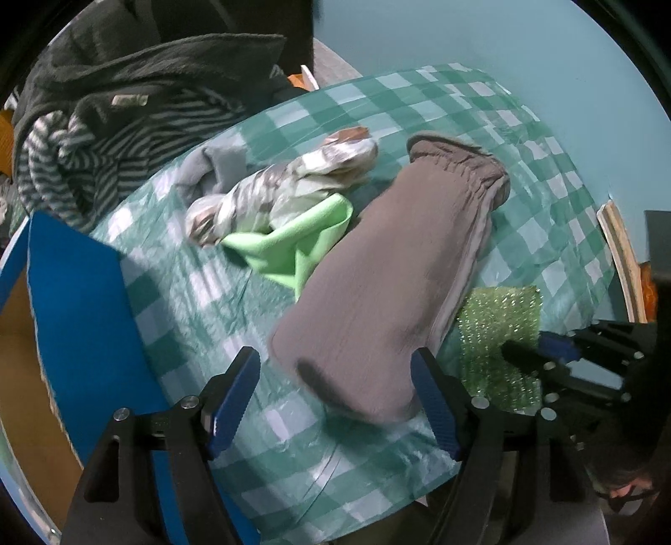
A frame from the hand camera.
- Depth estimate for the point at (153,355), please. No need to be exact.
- The z-distance from the camera to the point at (153,355) is 17 cm.
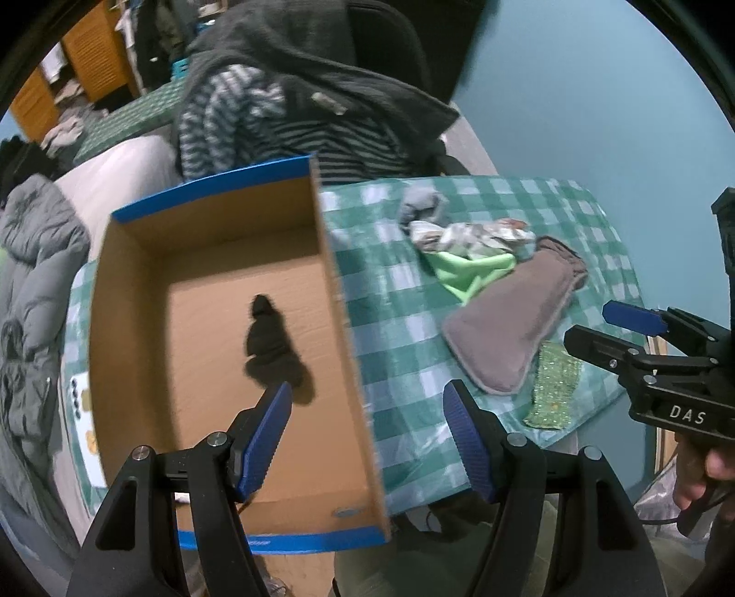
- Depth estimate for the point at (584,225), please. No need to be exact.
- The z-distance from the camera to the point at (584,225) is 38 cm.
